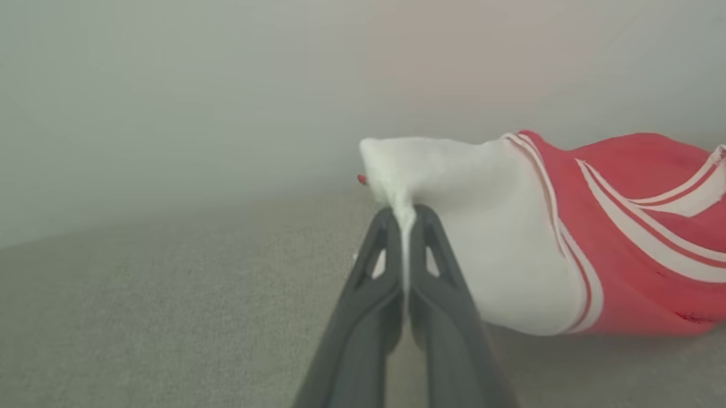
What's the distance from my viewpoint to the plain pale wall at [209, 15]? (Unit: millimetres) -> About 466 mm.
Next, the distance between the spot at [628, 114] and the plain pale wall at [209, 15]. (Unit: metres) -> About 0.553 m.
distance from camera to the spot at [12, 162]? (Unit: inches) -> About 21.6 in.
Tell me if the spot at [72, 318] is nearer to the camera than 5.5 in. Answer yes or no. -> No.
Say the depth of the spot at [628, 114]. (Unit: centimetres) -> About 58.1 cm.
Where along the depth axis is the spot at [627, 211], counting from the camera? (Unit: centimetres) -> About 22.6 cm.
